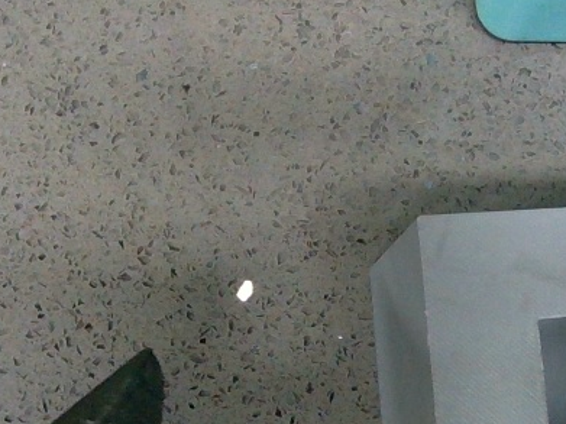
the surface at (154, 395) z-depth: 9.8 centimeters.
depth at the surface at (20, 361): 17.5 centimeters.
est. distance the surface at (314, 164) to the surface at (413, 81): 4.3 centimeters.
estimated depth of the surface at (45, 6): 20.0 centimeters.
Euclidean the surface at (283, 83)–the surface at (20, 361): 11.7 centimeters.
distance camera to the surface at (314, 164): 18.6 centimeters.
